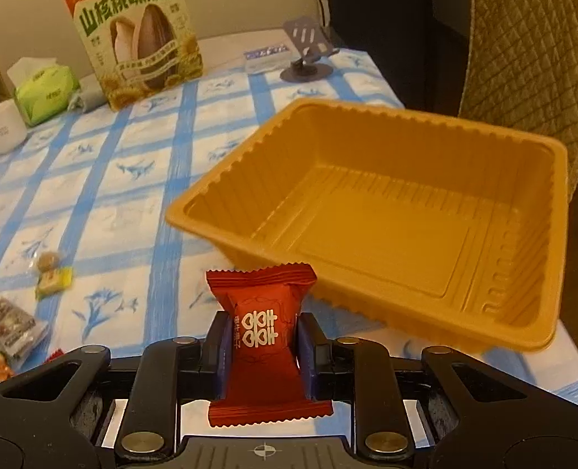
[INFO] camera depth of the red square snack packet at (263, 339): 132 millimetres
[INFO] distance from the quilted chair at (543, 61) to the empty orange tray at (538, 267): 615 millimetres
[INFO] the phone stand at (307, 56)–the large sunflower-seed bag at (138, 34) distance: 290 millimetres
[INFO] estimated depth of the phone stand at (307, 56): 581 millimetres
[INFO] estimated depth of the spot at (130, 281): 346 millimetres
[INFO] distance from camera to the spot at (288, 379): 129 millimetres
